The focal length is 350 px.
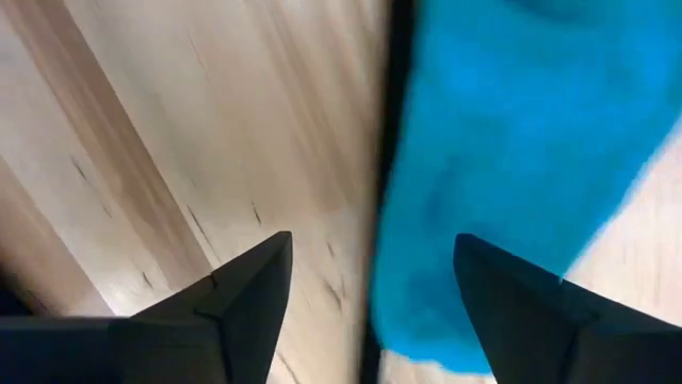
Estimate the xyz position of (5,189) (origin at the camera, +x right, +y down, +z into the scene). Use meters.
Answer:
(-0.108, -0.002, 0.110)

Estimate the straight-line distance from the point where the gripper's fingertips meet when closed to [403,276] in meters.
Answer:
0.02

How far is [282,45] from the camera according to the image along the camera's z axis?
10.0 centimetres

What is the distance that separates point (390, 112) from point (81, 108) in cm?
9.4

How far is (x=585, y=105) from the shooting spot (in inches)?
3.93

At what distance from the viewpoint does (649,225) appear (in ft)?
0.40

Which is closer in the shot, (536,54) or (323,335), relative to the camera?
(536,54)

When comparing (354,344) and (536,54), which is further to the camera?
(354,344)

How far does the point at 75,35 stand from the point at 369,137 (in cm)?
9.0

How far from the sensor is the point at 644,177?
0.12 metres

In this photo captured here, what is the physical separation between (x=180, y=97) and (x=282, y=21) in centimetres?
3.8

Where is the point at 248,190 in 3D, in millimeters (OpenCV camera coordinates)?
(-31, -2, 113)

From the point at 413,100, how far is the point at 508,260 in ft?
0.17

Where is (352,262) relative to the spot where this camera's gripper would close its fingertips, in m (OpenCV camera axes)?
(-0.007, 0.005, 0.013)

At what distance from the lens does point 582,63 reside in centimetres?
9.6

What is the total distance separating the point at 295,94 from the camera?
10.5 centimetres

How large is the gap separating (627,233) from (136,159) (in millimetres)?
168

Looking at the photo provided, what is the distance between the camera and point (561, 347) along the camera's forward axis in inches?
2.42

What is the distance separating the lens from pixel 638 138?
0.342 ft

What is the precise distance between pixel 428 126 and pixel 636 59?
2.31 inches

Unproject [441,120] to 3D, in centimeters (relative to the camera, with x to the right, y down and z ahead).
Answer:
(2.9, -2.2, 10.3)

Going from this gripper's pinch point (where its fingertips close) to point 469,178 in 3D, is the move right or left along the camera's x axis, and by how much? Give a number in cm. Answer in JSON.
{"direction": "right", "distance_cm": 3.0}

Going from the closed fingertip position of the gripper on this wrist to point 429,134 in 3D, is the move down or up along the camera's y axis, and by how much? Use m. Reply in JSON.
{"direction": "up", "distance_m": 0.037}

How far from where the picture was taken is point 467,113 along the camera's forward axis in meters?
0.10
